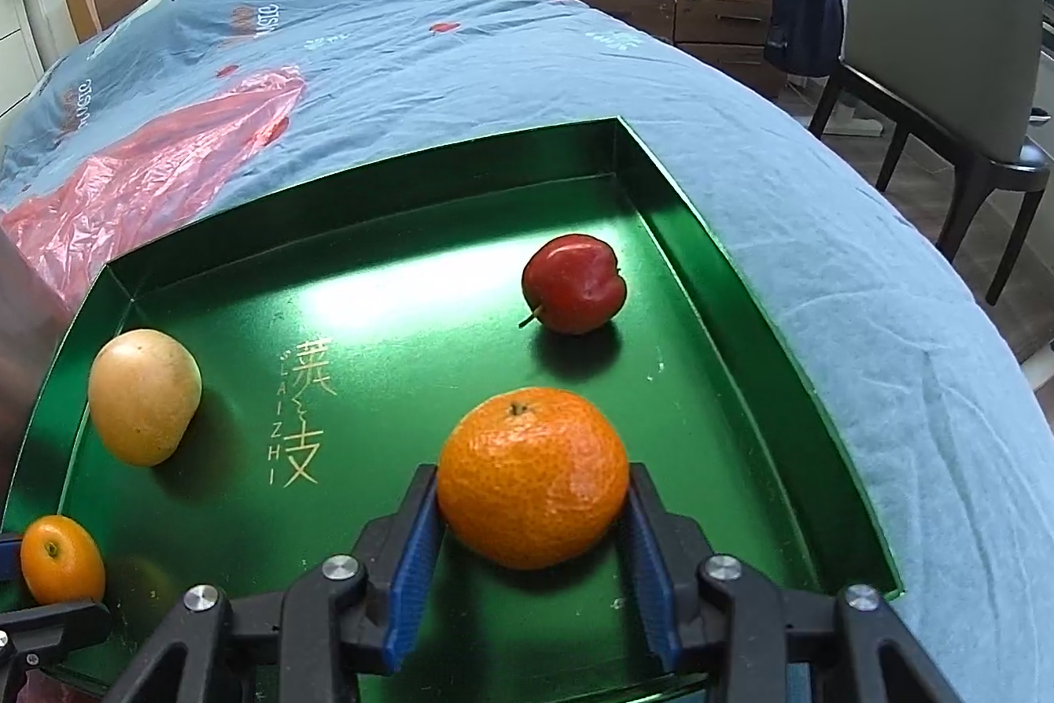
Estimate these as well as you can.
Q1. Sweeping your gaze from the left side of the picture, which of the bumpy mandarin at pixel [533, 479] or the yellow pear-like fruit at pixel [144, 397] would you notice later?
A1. the bumpy mandarin

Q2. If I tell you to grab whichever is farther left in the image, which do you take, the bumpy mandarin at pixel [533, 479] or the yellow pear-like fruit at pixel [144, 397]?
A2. the yellow pear-like fruit

